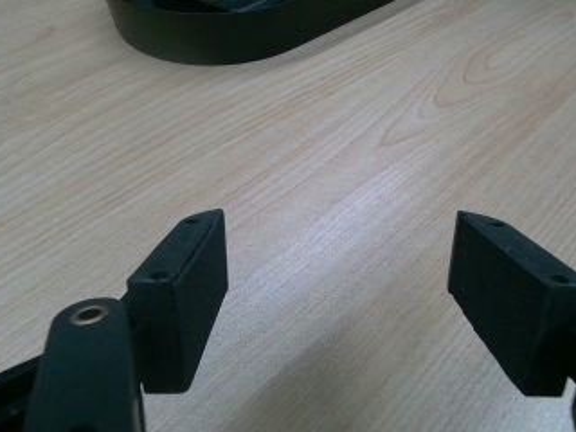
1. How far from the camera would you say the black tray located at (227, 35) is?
8.7in
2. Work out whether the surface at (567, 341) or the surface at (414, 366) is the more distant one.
the surface at (414, 366)
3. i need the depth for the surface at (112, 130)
7.9in
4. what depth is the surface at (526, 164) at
7.1in
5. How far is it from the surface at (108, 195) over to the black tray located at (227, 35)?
4.4in
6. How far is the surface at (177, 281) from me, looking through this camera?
2.8in
